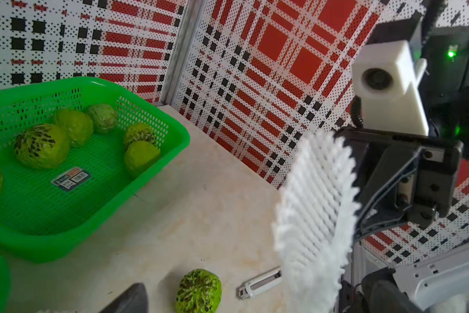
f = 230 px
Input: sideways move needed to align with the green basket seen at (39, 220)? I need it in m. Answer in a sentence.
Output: The arm's lateral step to align the jaws with the green basket seen at (39, 220) is 0.334 m left.
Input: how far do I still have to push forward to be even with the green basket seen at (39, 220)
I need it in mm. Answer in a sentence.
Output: Along the tool axis, the green basket seen at (39, 220) sits beyond the tool tip by 216 mm.
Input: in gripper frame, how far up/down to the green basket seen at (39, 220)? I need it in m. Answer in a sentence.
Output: The up/down offset of the green basket seen at (39, 220) from the tool axis, in the gripper's frame, is 0.142 m down.
